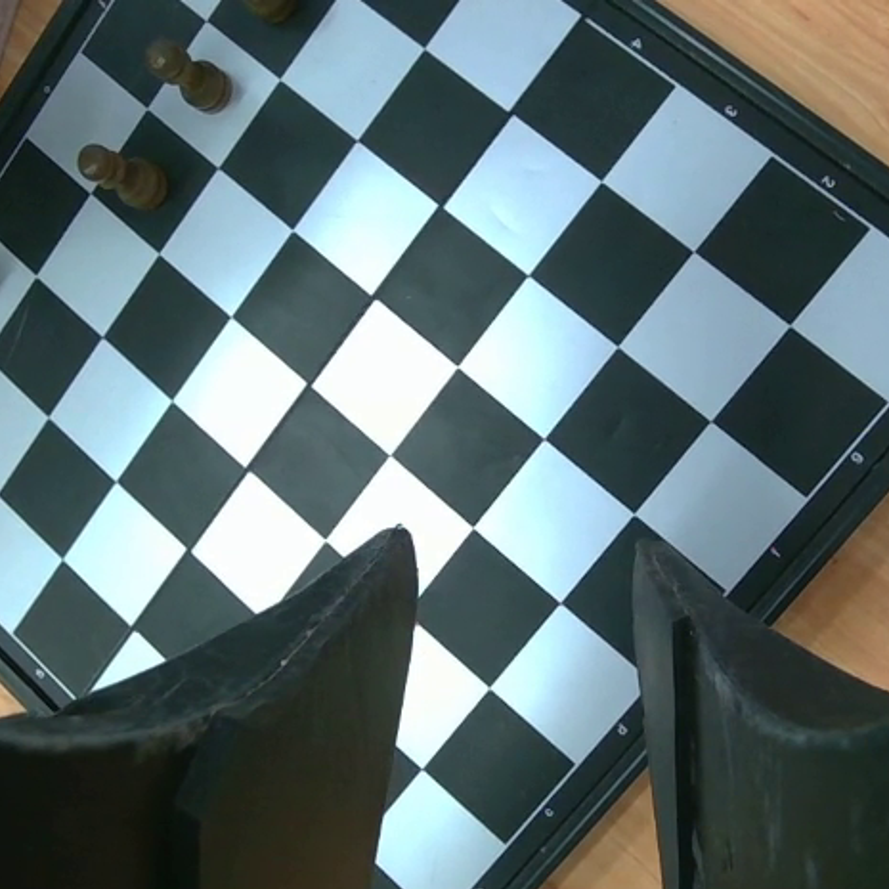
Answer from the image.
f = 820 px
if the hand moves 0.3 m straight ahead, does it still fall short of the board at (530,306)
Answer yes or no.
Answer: No
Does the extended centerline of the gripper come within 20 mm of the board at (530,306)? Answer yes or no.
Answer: No
